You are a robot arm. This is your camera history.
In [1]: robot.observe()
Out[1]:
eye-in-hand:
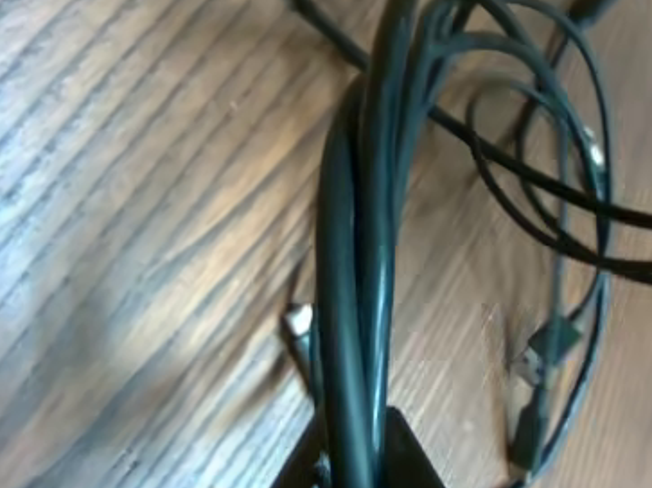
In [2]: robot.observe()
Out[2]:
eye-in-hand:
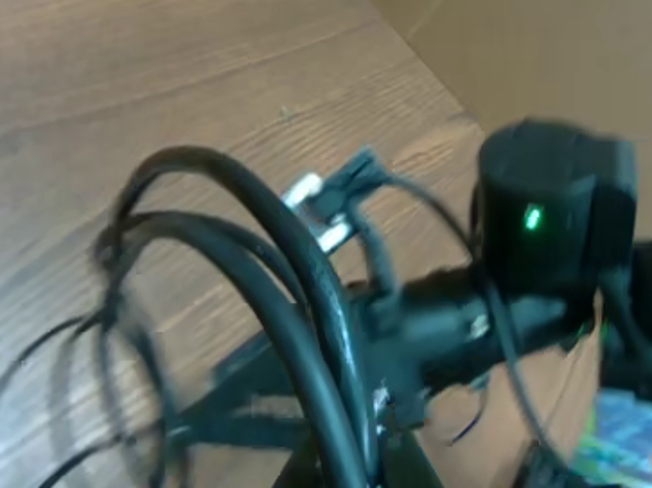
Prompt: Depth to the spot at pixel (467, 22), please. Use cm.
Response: 90.0 cm

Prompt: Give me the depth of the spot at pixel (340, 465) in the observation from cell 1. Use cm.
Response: 6.8 cm

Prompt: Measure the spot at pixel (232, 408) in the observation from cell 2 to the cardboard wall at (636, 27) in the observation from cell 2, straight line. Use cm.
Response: 77.2 cm

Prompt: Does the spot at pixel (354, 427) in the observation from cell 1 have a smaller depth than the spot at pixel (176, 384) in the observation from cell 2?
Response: yes

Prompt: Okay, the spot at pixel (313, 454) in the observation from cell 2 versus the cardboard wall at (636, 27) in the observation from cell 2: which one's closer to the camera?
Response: the spot at pixel (313, 454) in the observation from cell 2

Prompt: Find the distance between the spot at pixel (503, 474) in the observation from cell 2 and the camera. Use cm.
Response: 63.2 cm

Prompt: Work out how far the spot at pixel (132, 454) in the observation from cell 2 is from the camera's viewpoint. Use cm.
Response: 45.7 cm

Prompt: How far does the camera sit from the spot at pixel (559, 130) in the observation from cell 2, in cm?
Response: 27.1 cm

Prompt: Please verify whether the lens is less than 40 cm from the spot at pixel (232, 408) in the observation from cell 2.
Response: yes

